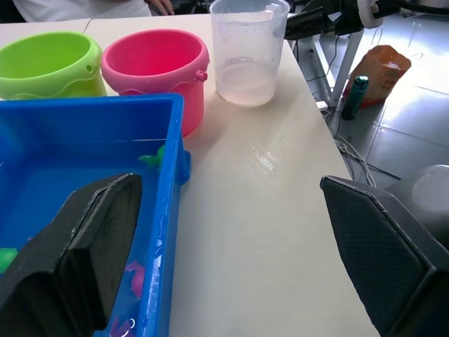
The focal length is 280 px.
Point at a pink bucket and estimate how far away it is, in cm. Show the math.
Location: (158, 61)
Edge pixels: (118, 40), (203, 94)
Size in pixels = √((203 − 118)² + (94 − 40)²) = 101 px
Actual size ≈ 12.0 cm
Depth = focal length × actual size / size in pixels = 280 × 12.0 / 101 = 33.3 cm
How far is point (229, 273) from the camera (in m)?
0.234
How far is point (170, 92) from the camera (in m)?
0.283
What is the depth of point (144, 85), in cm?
27.5
